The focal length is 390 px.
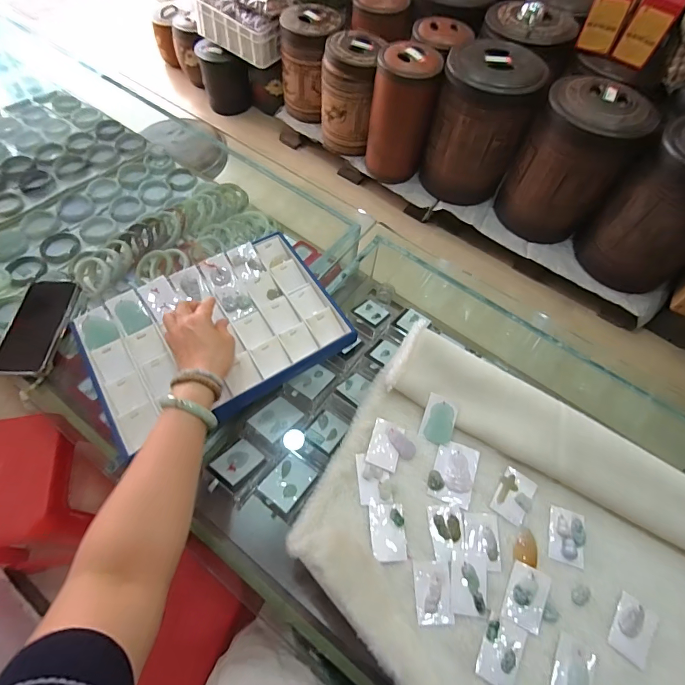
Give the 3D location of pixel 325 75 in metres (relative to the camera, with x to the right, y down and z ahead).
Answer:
(-0.071, -1.148, 1.675)

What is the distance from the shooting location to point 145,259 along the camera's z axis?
0.72m

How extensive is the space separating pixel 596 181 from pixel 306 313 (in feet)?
4.65

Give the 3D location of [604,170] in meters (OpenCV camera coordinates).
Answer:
(0.950, -0.625, 1.410)

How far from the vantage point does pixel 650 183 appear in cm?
130.8

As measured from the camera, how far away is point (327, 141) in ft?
6.43

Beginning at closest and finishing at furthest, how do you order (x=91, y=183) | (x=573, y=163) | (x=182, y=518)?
(x=182, y=518), (x=91, y=183), (x=573, y=163)

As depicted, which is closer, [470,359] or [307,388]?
[470,359]

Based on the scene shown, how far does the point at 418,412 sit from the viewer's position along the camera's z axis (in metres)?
0.55

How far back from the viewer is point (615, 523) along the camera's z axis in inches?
20.07

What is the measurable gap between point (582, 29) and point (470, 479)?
179.5 cm

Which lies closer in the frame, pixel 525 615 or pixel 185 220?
pixel 525 615

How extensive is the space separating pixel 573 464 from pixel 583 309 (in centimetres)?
144.8

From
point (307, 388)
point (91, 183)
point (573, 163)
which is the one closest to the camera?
point (307, 388)

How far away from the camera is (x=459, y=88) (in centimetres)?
142.0

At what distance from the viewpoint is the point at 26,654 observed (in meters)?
0.24

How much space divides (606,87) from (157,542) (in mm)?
1782

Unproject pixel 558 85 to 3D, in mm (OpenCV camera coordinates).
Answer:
(749, -891, 1347)

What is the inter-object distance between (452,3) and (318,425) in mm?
1972

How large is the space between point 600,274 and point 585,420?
1368 mm

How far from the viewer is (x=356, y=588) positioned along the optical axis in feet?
1.43

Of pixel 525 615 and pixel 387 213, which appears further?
pixel 387 213

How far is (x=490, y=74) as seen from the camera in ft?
4.75
